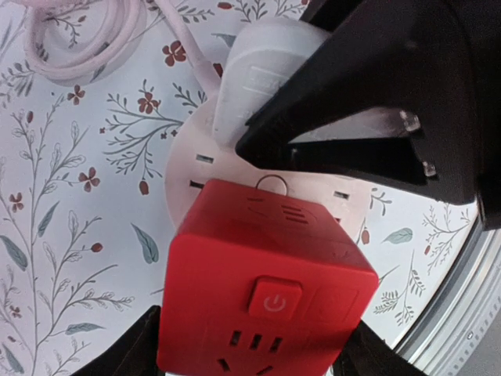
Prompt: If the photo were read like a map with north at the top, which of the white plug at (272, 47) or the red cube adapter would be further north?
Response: the white plug

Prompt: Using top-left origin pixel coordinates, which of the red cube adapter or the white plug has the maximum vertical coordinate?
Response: the red cube adapter

